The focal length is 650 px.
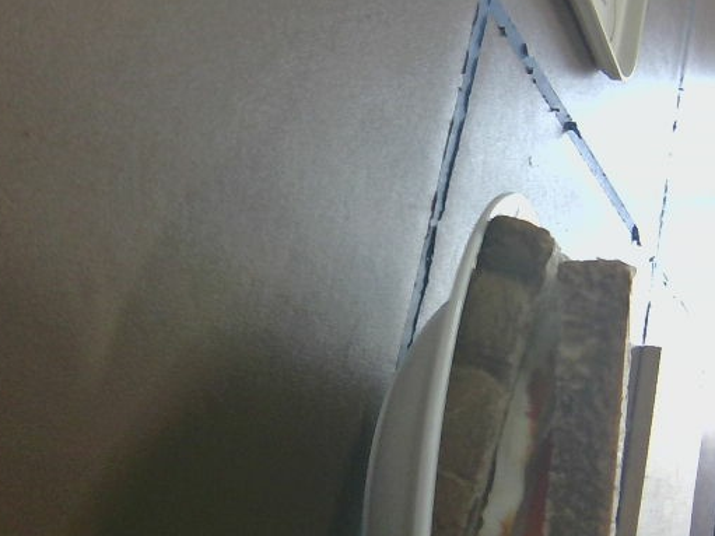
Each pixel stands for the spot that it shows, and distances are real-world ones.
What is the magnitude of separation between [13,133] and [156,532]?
3.77 inches

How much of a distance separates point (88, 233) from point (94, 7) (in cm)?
4.5

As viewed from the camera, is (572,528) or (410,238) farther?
(410,238)

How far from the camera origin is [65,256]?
130 mm

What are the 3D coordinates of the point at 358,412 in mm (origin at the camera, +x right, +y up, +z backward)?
(0, -49, -221)

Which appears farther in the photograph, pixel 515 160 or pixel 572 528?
pixel 515 160

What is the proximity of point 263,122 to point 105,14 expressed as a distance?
4.9 centimetres

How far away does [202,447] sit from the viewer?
0.539 ft

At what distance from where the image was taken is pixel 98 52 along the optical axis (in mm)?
130

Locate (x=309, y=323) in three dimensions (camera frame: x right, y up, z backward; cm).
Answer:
(-1.4, -1.7, -19.6)

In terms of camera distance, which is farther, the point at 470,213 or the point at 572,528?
the point at 470,213

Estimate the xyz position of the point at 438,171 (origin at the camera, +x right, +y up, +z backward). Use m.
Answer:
(0.032, 0.038, -0.252)

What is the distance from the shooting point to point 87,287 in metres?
0.13

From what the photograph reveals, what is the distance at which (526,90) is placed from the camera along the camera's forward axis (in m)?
0.32

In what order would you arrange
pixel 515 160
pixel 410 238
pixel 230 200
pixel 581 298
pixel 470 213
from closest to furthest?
pixel 230 200, pixel 581 298, pixel 410 238, pixel 470 213, pixel 515 160

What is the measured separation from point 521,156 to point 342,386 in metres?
0.17

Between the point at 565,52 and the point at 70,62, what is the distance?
0.965 feet

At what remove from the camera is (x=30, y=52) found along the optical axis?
4.70 inches

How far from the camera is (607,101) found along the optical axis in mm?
429

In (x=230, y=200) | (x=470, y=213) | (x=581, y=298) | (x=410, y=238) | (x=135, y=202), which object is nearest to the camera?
(x=135, y=202)

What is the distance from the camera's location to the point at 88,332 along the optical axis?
136 mm

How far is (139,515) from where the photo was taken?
0.15 metres

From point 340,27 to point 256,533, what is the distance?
0.487 ft
